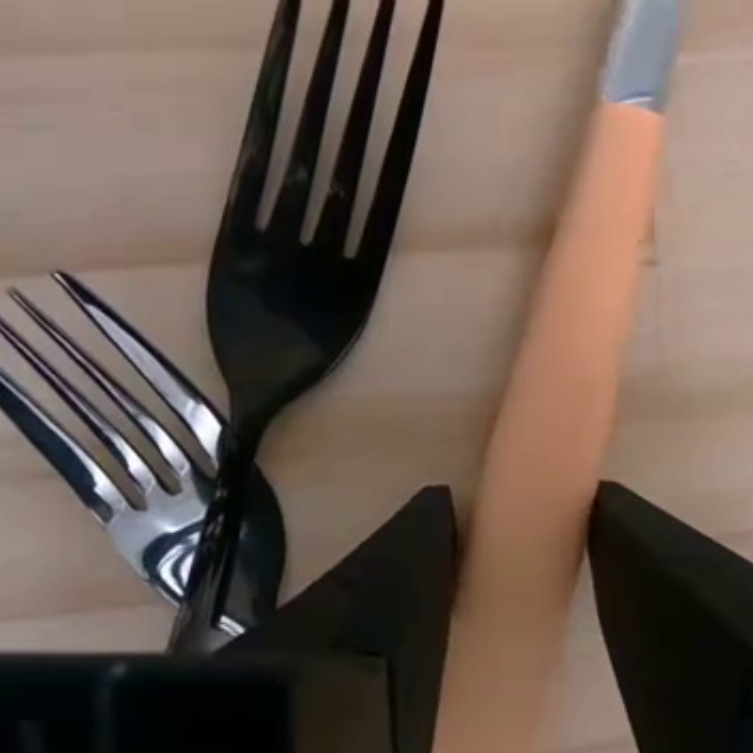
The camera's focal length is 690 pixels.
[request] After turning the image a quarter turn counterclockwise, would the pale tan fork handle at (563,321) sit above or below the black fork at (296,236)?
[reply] above
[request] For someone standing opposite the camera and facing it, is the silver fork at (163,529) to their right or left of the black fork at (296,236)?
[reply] right
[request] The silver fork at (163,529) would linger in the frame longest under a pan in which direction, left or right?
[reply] left
